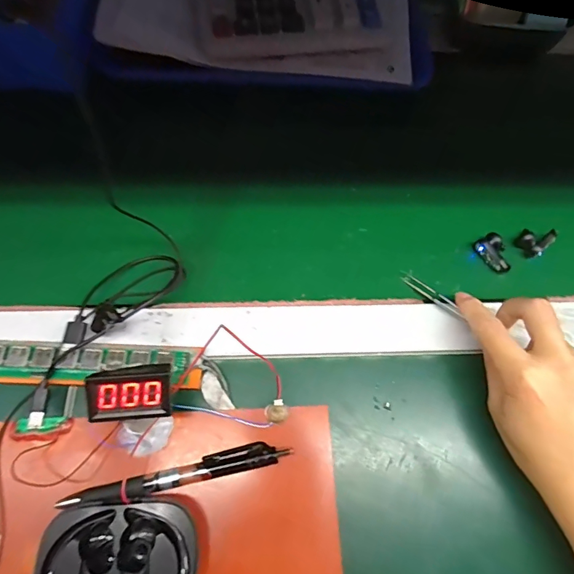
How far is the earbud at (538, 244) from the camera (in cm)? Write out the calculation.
Edges: (513, 241), (555, 240)
True size parallel to the image plane ≈ 3.8 cm
Apparent size = sqrt((555 - 513)^2 + (241 - 240)^2) = 42 px
Focal length ≈ 410 px
Distance from the camera = focal length * true size / apparent size = 410 * 3.8 / 42 = 37.1 cm
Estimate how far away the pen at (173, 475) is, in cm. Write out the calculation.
Edges: (59, 508), (283, 448)
True size parallel to the image plane ≈ 14.8 cm
Apparent size = sqrt((283 - 59)^2 + (508 - 448)^2) = 232 px
Distance from the camera = focal length * true size / apparent size = 410 * 14.8 / 232 = 26.2 cm
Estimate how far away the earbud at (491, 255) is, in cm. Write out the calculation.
Edges: (483, 236), (505, 273)
True size parallel to the image plane ≈ 3.8 cm
Apparent size = sqrt((505 - 483)^2 + (273 - 236)^2) = 43 px
Distance from the camera = focal length * true size / apparent size = 410 * 3.8 / 43 = 36.2 cm
